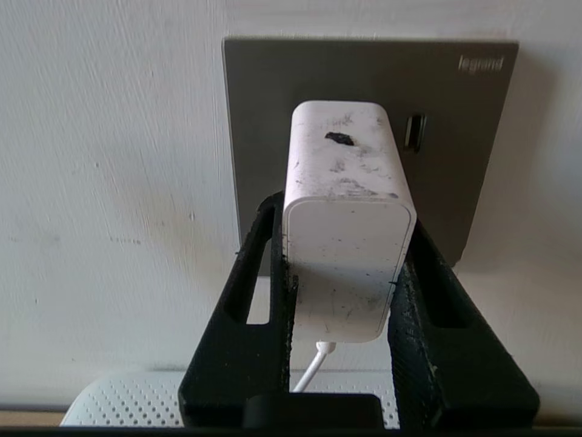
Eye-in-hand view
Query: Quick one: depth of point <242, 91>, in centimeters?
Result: About 13.4 centimeters
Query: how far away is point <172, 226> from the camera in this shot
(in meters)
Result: About 0.176 meters
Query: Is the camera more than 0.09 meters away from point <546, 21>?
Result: Yes
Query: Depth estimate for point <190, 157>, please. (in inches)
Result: About 6.3 inches
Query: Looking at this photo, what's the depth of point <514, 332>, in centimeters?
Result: About 19.6 centimeters
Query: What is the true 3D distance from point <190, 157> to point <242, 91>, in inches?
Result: About 1.5 inches
